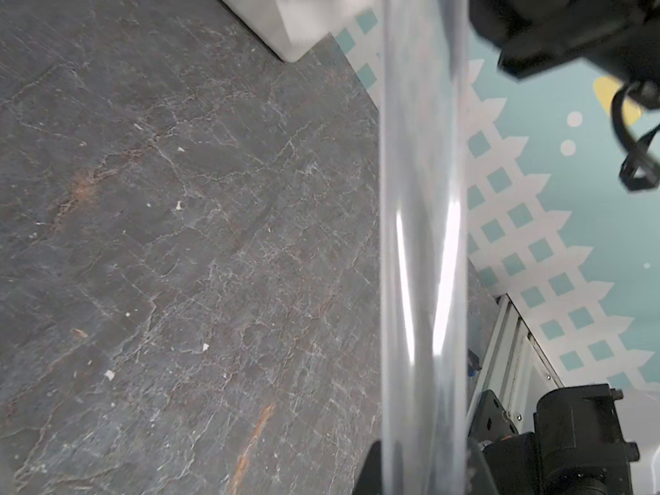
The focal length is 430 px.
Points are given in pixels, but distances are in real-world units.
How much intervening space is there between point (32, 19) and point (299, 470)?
32.1cm

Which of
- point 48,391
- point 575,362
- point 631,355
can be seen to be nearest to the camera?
point 48,391

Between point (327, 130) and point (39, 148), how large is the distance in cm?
28.0

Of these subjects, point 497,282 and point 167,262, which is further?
point 497,282

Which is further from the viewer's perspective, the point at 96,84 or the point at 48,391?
the point at 96,84

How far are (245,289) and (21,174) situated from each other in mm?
137

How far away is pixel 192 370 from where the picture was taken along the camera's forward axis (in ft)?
0.913

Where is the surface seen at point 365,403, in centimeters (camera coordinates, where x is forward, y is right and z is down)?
(35.7, 3.3, 11.9)

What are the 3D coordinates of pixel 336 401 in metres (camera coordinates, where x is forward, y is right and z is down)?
(0.337, 0.009, 0.110)

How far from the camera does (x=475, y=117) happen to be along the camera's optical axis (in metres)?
0.586

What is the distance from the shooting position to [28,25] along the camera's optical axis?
30.6cm

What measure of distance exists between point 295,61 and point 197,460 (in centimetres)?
40.6

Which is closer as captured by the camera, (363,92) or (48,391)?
(48,391)

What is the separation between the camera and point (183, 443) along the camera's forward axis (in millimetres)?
258

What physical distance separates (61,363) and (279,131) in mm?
264

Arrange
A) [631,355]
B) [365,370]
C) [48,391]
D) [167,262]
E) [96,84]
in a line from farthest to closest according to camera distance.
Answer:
[631,355] → [365,370] → [96,84] → [167,262] → [48,391]

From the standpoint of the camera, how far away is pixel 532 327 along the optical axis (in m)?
0.647

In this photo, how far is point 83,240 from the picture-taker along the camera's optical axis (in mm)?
271

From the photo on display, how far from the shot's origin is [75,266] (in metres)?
0.263

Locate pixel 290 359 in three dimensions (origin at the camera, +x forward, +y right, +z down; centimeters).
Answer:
(32.7, -2.4, 7.6)

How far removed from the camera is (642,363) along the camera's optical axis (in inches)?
22.62

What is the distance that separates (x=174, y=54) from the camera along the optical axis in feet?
1.252
